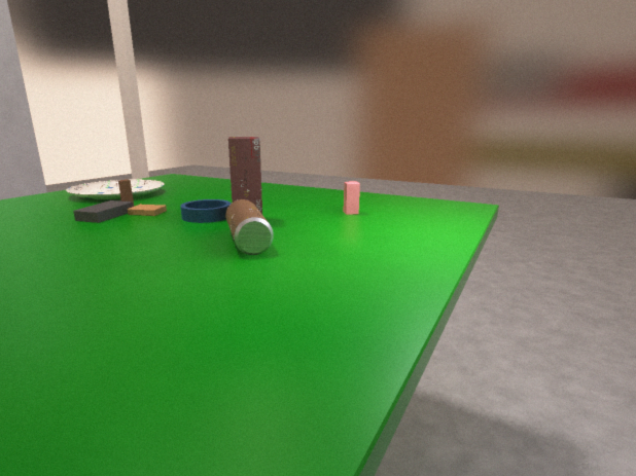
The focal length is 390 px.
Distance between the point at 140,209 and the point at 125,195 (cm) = 8
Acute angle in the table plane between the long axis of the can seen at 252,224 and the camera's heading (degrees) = 18
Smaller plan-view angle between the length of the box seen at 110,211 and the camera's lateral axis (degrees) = 76
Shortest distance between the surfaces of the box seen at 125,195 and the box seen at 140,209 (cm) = 3
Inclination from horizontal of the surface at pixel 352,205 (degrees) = 90
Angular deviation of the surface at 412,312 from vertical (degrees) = 90
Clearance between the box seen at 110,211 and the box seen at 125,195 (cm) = 1
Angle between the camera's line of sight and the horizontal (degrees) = 17
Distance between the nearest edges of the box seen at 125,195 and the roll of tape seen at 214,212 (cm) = 14
